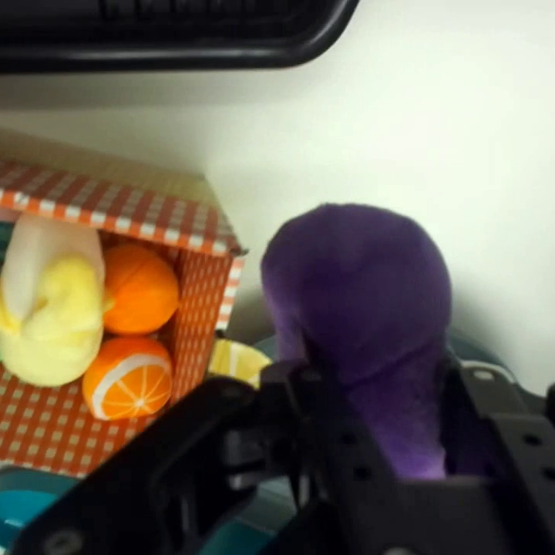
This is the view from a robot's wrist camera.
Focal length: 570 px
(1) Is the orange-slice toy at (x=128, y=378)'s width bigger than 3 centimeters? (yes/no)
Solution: Yes.
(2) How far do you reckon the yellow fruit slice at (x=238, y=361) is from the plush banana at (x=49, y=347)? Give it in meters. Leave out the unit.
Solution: 0.092
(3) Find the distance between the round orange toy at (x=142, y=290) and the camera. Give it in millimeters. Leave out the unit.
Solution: 326
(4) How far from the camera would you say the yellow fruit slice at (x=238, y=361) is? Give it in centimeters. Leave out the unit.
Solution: 27.2
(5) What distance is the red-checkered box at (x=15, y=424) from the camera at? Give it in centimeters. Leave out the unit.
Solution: 34.5
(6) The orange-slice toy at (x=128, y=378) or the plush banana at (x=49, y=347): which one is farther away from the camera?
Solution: orange-slice toy
